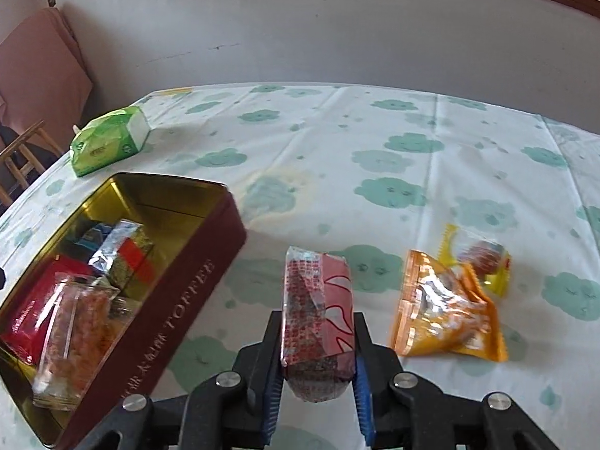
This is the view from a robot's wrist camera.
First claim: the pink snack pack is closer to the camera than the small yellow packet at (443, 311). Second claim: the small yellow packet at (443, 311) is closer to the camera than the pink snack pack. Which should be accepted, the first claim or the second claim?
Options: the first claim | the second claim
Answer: the first claim
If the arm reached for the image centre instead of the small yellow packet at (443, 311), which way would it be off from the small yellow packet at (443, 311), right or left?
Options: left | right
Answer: left
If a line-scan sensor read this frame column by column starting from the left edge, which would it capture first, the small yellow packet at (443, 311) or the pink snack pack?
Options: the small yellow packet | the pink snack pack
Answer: the pink snack pack
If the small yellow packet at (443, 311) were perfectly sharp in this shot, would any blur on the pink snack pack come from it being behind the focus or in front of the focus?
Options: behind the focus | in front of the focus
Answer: in front of the focus
